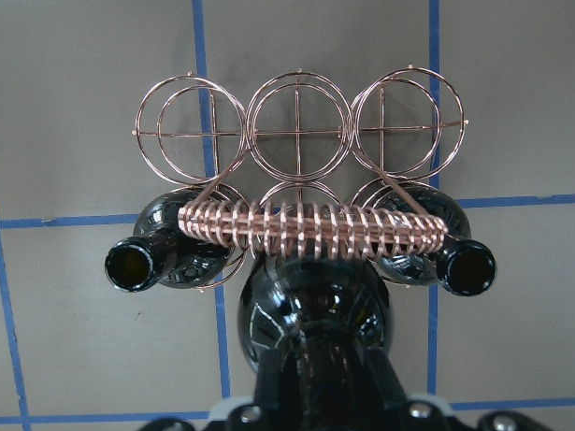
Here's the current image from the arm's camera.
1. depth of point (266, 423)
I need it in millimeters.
Close to 109 millimeters.
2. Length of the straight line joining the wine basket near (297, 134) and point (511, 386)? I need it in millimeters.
~381 millimeters
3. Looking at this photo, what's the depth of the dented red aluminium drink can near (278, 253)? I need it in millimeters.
There isn't a dented red aluminium drink can in this view.
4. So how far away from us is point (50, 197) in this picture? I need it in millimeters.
It's roughly 474 millimeters from the lens.
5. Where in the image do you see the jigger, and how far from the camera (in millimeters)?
I don't see any jigger in this image.
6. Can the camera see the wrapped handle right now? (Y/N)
Y
